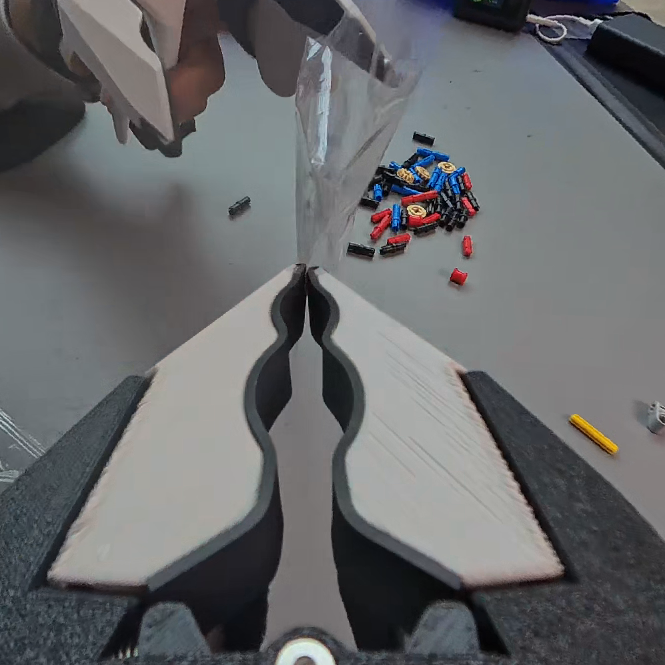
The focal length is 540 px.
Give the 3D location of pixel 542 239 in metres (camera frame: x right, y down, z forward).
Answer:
(0.135, -0.061, 0.352)

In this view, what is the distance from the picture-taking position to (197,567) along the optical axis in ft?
0.212

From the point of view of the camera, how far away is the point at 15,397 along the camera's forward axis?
0.746ft

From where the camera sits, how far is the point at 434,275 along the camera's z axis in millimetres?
316

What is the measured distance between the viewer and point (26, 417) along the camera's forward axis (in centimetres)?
22.2

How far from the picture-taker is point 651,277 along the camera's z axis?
1.131 feet

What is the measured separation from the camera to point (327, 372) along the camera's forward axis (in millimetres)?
112

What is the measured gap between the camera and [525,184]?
0.389 meters

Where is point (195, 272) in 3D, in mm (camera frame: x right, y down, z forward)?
(-75, -33, 289)

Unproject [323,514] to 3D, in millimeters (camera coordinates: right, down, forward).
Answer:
(-4, 73, 218)

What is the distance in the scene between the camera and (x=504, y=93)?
0.475 meters

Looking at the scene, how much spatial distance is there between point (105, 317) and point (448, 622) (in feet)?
0.788

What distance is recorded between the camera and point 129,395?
90mm
